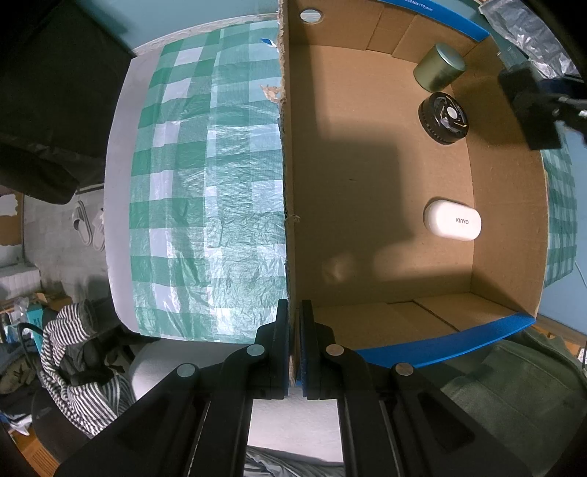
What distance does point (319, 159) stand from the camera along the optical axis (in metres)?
0.19

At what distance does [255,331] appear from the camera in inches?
8.31

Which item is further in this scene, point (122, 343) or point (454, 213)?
point (122, 343)

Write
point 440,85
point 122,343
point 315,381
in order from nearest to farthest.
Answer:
1. point 315,381
2. point 440,85
3. point 122,343

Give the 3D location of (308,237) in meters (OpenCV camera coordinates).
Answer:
(0.015, -0.009, 0.201)

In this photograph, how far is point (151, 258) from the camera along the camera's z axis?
20.4cm

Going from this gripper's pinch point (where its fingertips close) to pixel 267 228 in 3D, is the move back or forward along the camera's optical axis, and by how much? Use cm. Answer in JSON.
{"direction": "forward", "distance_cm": 7.2}

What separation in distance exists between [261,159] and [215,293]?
135 millimetres

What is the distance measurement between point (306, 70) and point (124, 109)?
8.94 inches

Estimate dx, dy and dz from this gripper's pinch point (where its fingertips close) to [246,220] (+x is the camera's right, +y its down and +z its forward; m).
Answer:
(-0.041, -0.059, 0.071)

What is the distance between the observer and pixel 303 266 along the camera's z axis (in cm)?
20.2

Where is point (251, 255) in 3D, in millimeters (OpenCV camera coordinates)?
(-37, 8, 204)

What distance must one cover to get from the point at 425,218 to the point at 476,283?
4.30 inches

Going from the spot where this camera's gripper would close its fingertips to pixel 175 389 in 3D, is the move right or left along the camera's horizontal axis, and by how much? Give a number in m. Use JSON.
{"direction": "left", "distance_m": 0.037}

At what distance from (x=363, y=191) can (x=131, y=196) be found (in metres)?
0.24

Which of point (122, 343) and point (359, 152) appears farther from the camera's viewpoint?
point (122, 343)

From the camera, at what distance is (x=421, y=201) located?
0.20 m

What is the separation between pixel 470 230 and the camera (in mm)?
174

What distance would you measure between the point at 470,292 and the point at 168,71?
1.495ft

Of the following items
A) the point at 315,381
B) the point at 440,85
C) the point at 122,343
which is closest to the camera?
the point at 315,381

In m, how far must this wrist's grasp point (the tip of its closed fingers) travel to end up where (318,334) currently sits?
0.04

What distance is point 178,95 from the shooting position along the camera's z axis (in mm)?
187

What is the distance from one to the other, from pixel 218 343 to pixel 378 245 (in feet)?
0.63

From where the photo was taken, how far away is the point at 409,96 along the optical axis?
18.6cm

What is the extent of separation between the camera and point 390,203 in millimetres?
198

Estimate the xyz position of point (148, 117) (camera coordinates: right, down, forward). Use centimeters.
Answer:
(-16.4, -14.9, 18.9)

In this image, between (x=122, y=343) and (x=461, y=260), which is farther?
(x=122, y=343)
